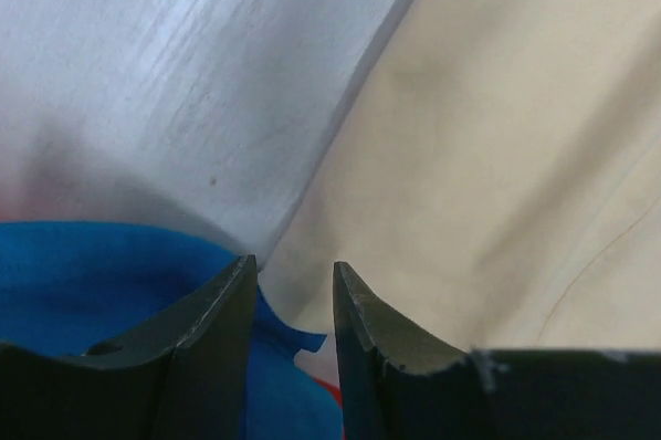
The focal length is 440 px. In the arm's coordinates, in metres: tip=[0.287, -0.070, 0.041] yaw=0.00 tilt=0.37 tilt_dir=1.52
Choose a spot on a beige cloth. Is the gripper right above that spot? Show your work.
Beige cloth: pixel (509, 148)
Going straight down, the gripper lands at: (294, 224)
Gap right in the image ≈ 0.080 m
Gap up in the image ≈ 0.032 m
Image right, in the arm's axes = (cos(yaw), sin(yaw)) = (cos(0.00), sin(0.00)) = (1.000, 0.000)
Image up, in the arm's axes = (-sin(yaw), cos(yaw)) = (0.000, 1.000)
Move = gap right · image right + gap up · image up = 0.080 · (1.000, 0.000) + 0.032 · (0.000, 1.000) = (0.080, 0.032) m
Target = tip + move = (0.287, -0.070) + (0.080, 0.032) = (0.367, -0.038) m
Length of the move = √(0.080² + 0.032²) = 0.086 m
Lined up (within 0.02 m)? 0.086 ≥ 0.02, so no
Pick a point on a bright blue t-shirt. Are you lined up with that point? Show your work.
Bright blue t-shirt: pixel (65, 281)
Going straight down, the gripper lands at: (294, 224)
Gap right in the image ≈ -0.071 m
Gap up in the image ≈ 0.005 m, ignoring height (the point only appears below the landing spot because of the viewpoint)
Image right, in the arm's axes = (cos(yaw), sin(yaw)) = (cos(0.00), sin(0.00)) = (1.000, 0.000)
Image up, in the arm's axes = (-sin(yaw), cos(yaw)) = (0.000, 1.000)
Move = gap right · image right + gap up · image up = -0.071 · (1.000, 0.000) + 0.005 · (0.000, 1.000) = (-0.071, 0.005) m
Target = tip + move = (0.287, -0.070) + (-0.071, 0.005) = (0.216, -0.065) m
Length of the move = √((-0.071)² + 0.005²) = 0.071 m
Lined up (within 0.02 m)? 0.071 ≥ 0.02, so no
